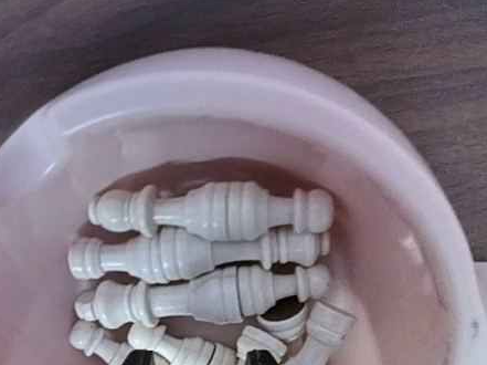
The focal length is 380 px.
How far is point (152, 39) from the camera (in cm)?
11.9
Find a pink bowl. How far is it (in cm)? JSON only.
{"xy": [173, 121], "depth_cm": 7.2}
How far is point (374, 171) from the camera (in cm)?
6.4
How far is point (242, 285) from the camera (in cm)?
10.4
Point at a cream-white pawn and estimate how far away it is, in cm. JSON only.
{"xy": [218, 210], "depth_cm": 9.6}
